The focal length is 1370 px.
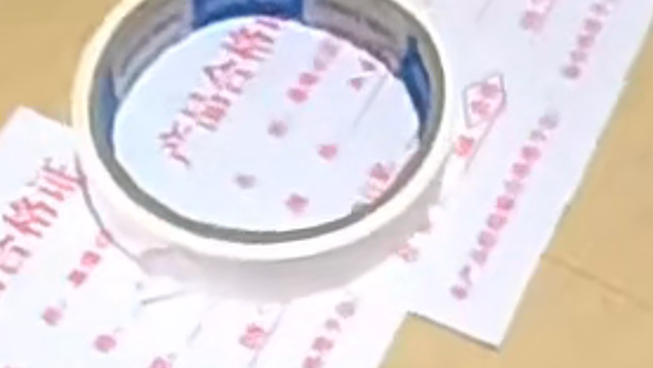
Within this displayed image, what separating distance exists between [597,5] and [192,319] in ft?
0.44

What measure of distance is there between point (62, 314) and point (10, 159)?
4.5 cm

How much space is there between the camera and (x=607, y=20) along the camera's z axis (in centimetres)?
35.2

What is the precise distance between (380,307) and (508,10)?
9.2 cm

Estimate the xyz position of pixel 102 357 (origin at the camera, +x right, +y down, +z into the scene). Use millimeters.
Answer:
(-49, 38, 297)

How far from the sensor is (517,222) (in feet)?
1.05

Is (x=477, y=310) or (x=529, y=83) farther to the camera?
(x=529, y=83)

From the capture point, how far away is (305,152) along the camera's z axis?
32.9 centimetres

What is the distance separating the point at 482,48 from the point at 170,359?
4.47 inches

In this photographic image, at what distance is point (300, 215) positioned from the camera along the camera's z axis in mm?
319

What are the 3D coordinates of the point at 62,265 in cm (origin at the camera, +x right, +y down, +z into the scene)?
(-6.0, 1.8, 31.0)

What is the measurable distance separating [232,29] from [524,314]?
0.346ft

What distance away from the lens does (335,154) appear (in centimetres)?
33.0

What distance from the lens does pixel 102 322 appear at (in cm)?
30.2

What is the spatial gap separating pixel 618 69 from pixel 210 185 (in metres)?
0.10

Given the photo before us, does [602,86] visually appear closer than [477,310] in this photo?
No

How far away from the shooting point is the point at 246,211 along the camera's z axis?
31.9cm

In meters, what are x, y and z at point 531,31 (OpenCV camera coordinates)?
(0.051, -0.038, 0.350)

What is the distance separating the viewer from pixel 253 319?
11.95 inches

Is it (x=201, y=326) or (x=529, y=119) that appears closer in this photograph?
(x=201, y=326)

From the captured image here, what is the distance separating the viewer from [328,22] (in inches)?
13.69
